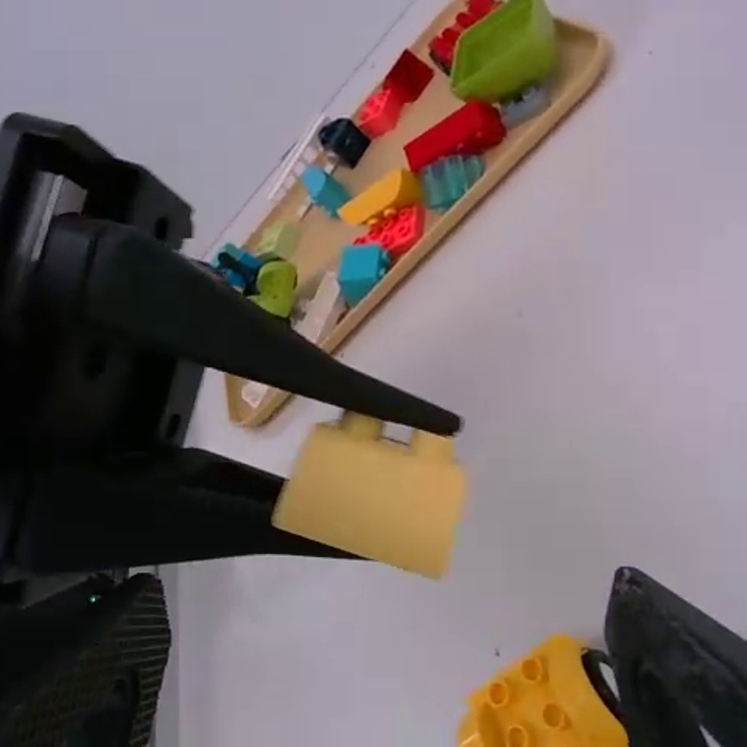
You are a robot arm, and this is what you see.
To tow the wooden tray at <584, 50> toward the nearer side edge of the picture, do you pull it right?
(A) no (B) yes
(B)
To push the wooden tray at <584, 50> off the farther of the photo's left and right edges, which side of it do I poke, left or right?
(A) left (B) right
(B)
